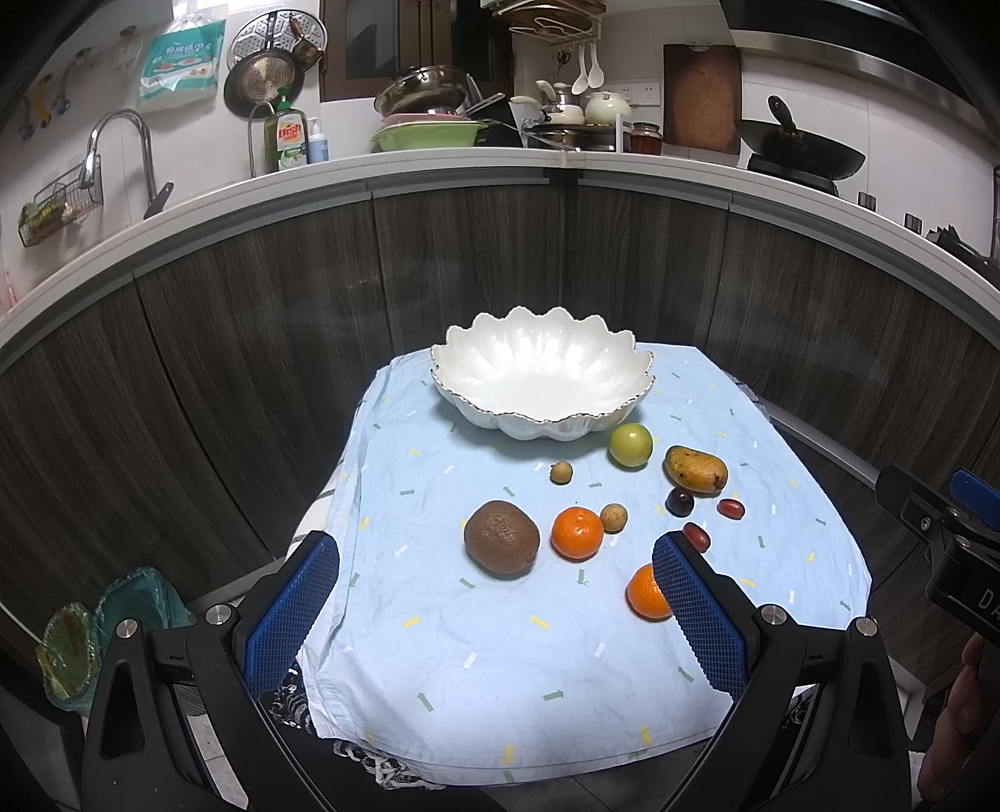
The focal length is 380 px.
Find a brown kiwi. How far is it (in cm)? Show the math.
Location: (501, 534)
Edge pixels: (472, 514), (531, 563)
Size in the image = √((531 − 472)² + (563 − 514)²) = 77 px
Physical size ≈ 6.1 cm
Depth = focal length × physical size ÷ size in the image = 380 × 6.1 ÷ 77 = 30.1 cm
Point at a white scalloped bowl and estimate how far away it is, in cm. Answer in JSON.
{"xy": [529, 376], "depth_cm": 54.6}
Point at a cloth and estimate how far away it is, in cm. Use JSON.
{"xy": [460, 672], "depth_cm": 23.3}
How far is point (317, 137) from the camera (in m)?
0.710
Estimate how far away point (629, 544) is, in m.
0.320
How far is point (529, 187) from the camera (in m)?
0.674
